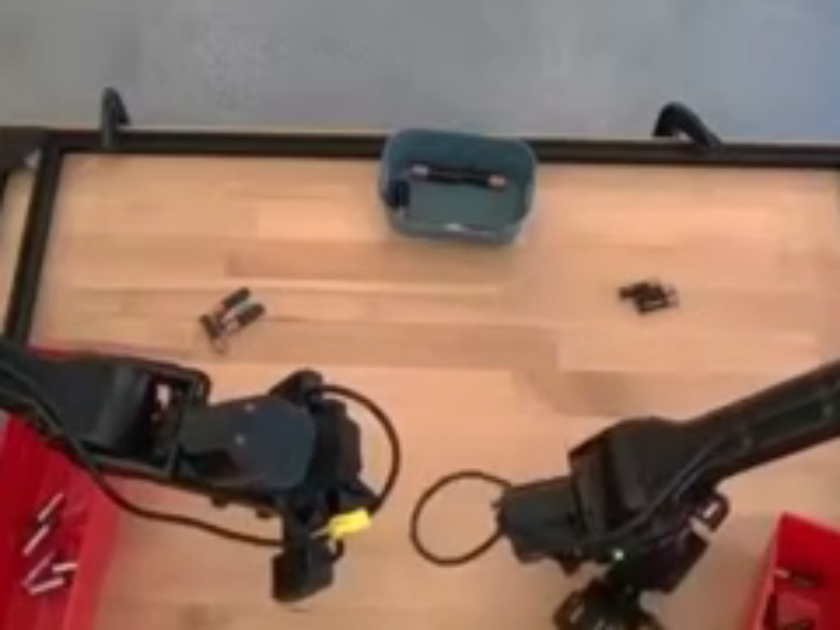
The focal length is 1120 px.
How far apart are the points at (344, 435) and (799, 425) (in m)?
0.315
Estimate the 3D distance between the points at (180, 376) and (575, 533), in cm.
31.9
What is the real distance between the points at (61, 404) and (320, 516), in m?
0.218
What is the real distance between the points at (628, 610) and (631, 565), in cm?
4.6
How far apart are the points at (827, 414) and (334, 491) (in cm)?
37.0
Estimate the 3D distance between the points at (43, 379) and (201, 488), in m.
0.141
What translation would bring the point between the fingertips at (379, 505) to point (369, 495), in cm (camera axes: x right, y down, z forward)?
-0.8, -1.1, -1.5
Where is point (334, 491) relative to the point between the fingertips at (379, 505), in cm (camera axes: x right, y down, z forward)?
-3.3, -2.1, -6.3
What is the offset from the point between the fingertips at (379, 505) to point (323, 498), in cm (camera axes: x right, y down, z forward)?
-4.0, -1.6, -6.9
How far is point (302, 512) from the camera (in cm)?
86.0
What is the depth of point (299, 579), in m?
0.811
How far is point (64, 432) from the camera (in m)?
0.732
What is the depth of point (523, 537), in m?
0.852
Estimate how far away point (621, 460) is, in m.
0.790
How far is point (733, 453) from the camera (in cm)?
74.4
